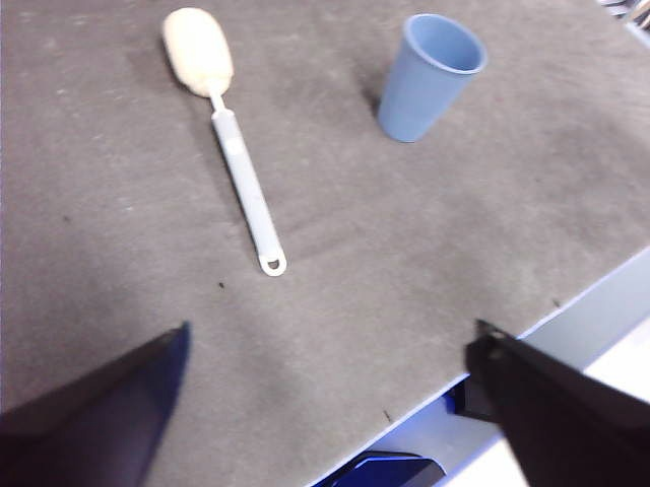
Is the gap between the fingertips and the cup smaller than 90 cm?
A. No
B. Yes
B
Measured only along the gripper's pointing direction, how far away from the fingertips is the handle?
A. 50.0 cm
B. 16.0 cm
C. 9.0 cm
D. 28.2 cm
D
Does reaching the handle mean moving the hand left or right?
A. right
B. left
B
